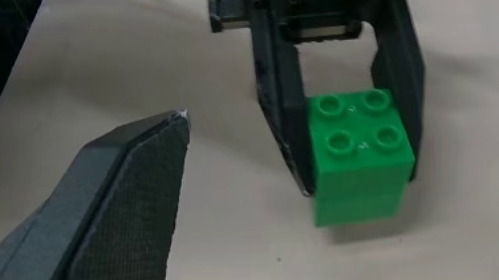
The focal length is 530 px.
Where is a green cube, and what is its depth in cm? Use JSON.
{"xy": [364, 159], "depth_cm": 17.9}
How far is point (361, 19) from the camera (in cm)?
21.6
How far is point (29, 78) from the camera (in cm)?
27.0
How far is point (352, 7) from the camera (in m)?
0.212
